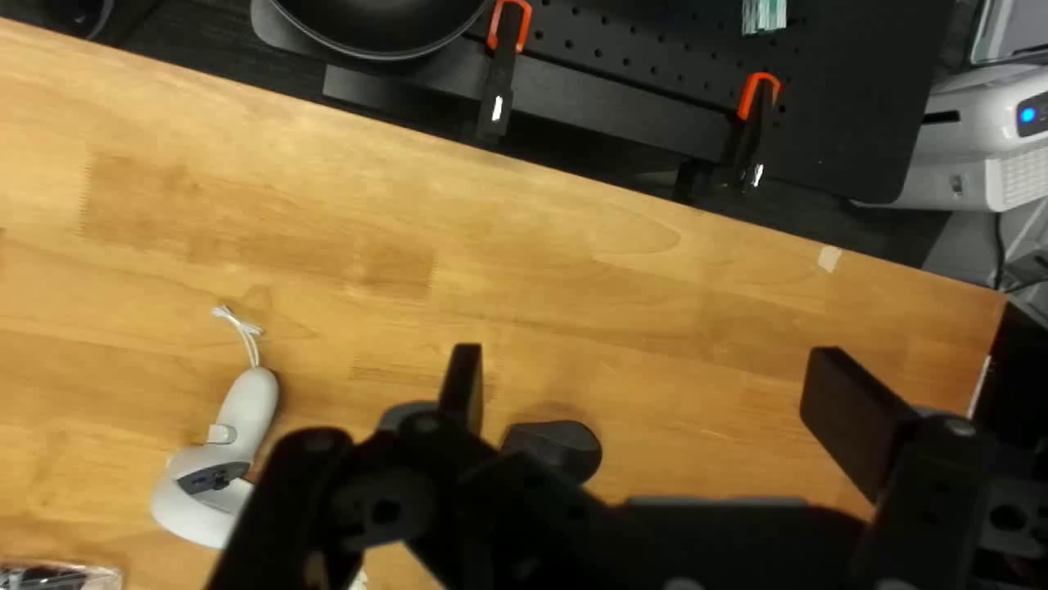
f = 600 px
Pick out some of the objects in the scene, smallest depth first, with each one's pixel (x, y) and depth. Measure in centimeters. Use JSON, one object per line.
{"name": "black and orange clamp", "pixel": [508, 34], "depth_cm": 45.6}
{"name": "white electronic device", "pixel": [201, 492], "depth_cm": 48.5}
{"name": "black and orange clamp", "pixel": [761, 91], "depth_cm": 50.9}
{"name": "black perforated metal board", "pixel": [856, 75], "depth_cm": 54.4}
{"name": "white electronic device", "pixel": [982, 144], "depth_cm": 102.7}

